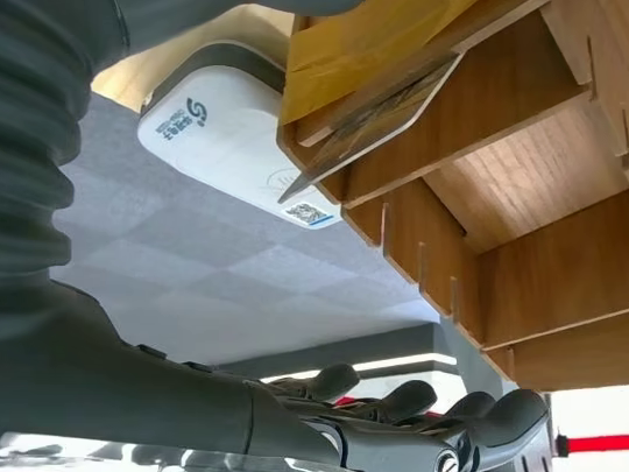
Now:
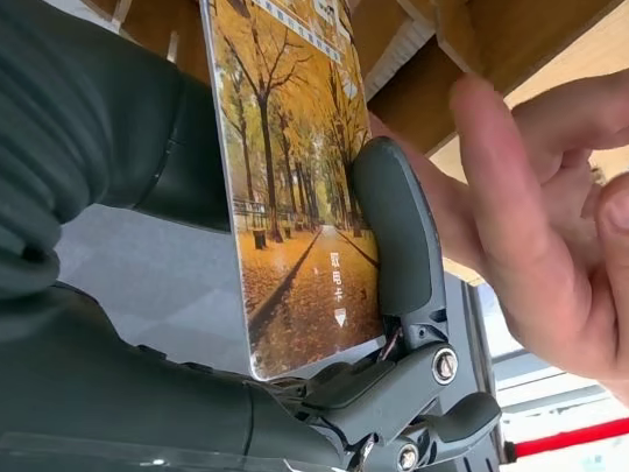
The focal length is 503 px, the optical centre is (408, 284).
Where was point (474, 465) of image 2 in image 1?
[531, 465]
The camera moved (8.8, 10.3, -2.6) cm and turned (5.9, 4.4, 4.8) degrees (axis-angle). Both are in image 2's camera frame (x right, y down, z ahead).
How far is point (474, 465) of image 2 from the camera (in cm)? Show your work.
Same point in image 1: (531, 465)
Lens distortion: small
Corrected for the turn = (531, 465) rotated by (-5.9, -4.4, -4.8) degrees = (512, 512)
Disparity in y = 512 - 465 = 47 px
Pixels from centre = 512 - 284 = 228 px
Depth = (focal length * move down - pixels from centre * move ahead) / disparity = (503 * 10.3 - 228 * (-2.6)) / 47 = (5180.9 - (-592.8)) / 47 = 5773.7 / 47 = 122.8 cm
